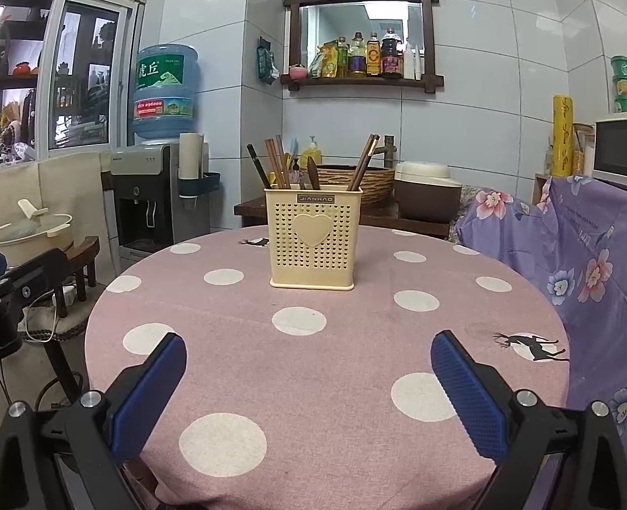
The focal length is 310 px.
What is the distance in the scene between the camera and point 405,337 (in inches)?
14.09

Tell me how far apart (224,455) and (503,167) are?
150.8 centimetres

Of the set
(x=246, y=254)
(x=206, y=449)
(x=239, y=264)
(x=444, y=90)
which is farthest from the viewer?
(x=444, y=90)

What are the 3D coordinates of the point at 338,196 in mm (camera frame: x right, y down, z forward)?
(36, -83, 429)

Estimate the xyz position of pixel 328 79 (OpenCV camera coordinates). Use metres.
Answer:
(0.071, -0.800, 1.238)

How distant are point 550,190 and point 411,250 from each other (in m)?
0.837

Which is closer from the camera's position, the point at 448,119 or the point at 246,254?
the point at 246,254

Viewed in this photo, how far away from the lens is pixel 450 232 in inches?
37.06

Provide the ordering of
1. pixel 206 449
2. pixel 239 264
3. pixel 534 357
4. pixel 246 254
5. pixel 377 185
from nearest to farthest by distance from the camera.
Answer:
pixel 206 449 < pixel 534 357 < pixel 239 264 < pixel 246 254 < pixel 377 185

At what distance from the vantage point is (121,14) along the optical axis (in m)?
0.832

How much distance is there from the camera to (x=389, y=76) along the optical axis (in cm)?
114.1

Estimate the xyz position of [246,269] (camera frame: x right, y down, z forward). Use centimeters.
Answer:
(-12.2, 2.7, 55.4)

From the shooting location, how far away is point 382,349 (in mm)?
335

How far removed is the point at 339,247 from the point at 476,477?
0.358 m

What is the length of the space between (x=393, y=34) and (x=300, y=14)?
517mm

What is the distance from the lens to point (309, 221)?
445 millimetres

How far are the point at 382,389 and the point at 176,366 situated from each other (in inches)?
8.94

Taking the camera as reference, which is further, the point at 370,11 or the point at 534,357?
the point at 370,11

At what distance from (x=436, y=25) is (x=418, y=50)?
0.608ft

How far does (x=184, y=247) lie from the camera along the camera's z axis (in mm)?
662

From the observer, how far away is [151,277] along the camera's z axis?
0.496 m

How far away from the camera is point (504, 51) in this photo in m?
1.004

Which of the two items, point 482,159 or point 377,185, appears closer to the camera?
point 377,185
